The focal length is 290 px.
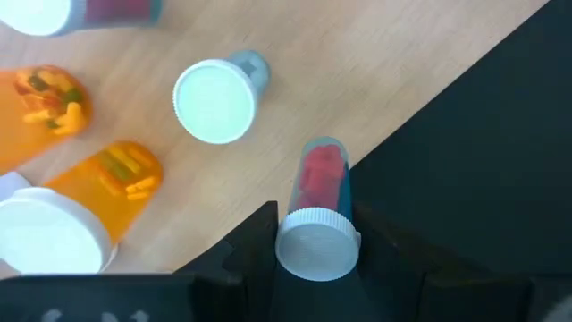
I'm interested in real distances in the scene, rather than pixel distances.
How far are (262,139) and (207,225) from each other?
0.073 m

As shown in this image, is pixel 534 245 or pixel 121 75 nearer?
pixel 121 75

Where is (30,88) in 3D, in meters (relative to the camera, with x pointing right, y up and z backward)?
(-0.119, 0.034, -0.132)

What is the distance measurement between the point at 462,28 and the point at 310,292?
23.5cm

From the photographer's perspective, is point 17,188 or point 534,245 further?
point 534,245

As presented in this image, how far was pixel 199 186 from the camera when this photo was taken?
17.7 centimetres

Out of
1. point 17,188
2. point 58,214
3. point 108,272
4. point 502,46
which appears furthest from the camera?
point 108,272

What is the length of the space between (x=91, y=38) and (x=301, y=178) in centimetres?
12.5

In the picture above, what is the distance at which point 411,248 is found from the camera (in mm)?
70

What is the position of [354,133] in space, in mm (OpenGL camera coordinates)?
(36, 16, -158)

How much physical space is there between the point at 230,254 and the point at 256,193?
111 millimetres

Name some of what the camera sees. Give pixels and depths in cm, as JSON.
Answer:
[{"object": "dark red bottle", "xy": [318, 210], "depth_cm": 8.6}]

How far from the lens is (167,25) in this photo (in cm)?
13.7

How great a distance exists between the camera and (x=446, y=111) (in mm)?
154

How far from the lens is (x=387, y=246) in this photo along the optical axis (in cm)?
7.4

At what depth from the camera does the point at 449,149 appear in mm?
170

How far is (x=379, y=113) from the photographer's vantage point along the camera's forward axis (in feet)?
0.498

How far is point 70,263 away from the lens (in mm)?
118
